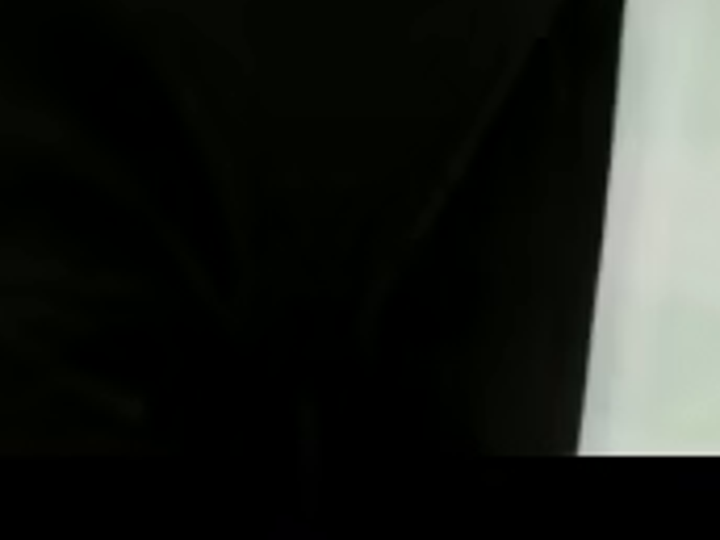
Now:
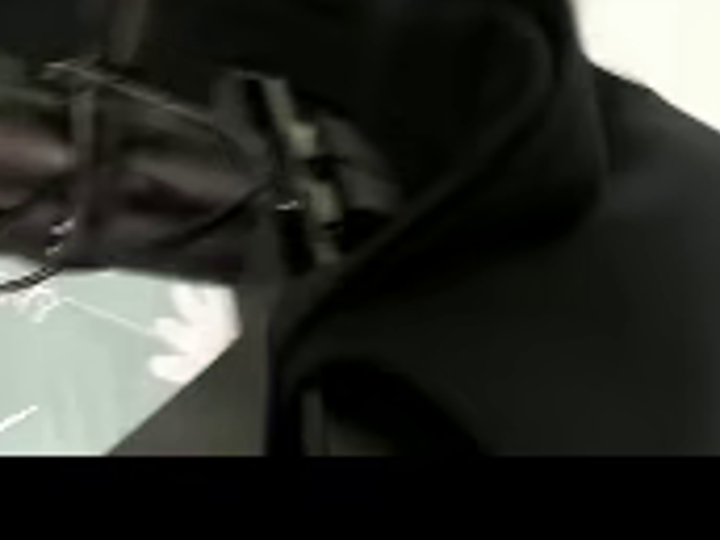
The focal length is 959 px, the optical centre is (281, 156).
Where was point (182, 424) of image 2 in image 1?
on the gripper
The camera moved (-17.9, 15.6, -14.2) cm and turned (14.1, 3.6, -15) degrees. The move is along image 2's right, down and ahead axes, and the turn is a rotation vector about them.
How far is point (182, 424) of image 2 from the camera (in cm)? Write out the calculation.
In image 1: it moves with the camera, so can't triangulate
Depth ≈ 14.0 cm
